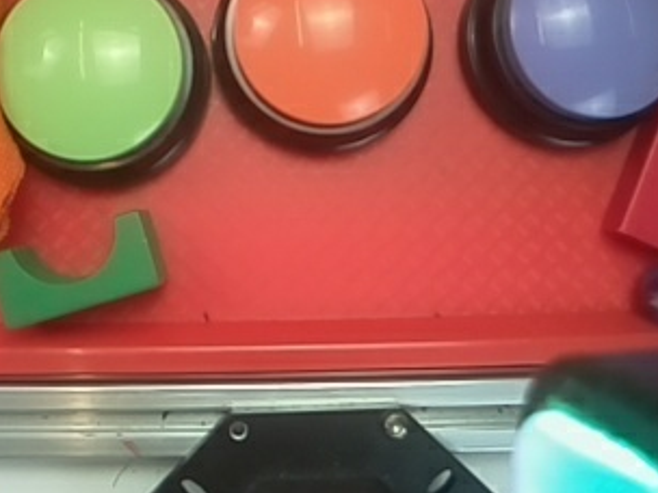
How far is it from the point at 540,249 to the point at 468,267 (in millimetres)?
31

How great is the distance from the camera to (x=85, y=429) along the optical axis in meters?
0.28

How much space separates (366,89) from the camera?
25.9 centimetres

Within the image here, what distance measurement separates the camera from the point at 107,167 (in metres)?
0.26

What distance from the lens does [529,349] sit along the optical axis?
0.949 ft

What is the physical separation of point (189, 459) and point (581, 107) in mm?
198

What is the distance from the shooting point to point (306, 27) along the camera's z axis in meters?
0.26

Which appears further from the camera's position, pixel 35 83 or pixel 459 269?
pixel 459 269

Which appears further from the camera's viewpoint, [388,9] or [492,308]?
[492,308]

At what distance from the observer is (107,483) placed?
28.0cm

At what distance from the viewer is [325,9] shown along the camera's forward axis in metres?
0.26

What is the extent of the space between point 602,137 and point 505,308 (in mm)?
79

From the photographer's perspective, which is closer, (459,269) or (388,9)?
(388,9)

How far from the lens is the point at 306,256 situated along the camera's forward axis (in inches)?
11.47

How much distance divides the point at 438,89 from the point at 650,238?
0.341ft

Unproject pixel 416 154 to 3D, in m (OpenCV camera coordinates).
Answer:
(0.036, -0.038, 0.296)

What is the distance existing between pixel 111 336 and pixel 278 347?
6.6 cm

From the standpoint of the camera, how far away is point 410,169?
0.30 m

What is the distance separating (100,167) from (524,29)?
165 millimetres

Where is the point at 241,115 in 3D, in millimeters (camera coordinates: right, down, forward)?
(-34, -51, 276)

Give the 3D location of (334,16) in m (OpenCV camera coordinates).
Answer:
(0.002, -0.083, 0.256)
